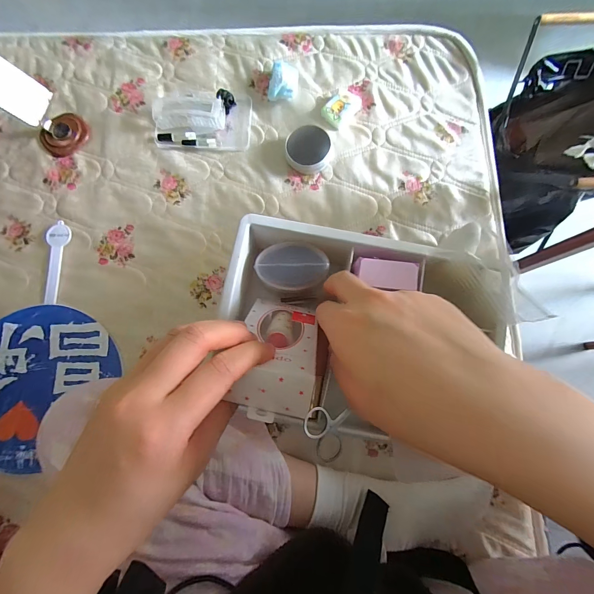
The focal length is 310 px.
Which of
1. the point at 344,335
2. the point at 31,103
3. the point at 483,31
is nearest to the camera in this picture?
the point at 344,335

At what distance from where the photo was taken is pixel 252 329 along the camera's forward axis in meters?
0.242

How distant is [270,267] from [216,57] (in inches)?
22.82

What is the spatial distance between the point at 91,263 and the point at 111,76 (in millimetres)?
388

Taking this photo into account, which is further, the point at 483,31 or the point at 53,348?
the point at 483,31

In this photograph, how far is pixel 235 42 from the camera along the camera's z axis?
61.7 cm

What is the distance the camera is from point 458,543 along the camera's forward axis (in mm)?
451

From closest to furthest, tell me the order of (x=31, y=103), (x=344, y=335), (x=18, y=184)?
(x=344, y=335) → (x=31, y=103) → (x=18, y=184)

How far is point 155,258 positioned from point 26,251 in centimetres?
23.9

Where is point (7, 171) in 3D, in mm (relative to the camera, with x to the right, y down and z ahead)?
(-547, -237, 585)

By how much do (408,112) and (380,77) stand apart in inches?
3.69

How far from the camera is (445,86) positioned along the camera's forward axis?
0.593 m

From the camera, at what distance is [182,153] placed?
1.888ft

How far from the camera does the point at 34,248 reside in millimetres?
554

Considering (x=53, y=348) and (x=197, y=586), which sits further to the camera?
(x=53, y=348)

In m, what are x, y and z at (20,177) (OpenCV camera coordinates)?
(-0.517, -0.223, 0.579)

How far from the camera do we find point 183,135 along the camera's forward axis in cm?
57.5

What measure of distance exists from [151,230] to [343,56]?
508 mm

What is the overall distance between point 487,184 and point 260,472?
0.603m

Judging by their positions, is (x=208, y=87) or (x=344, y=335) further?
(x=208, y=87)

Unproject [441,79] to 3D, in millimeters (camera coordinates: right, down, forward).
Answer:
(279, -420, 598)

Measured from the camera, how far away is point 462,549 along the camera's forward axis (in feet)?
1.468

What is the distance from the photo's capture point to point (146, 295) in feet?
1.714
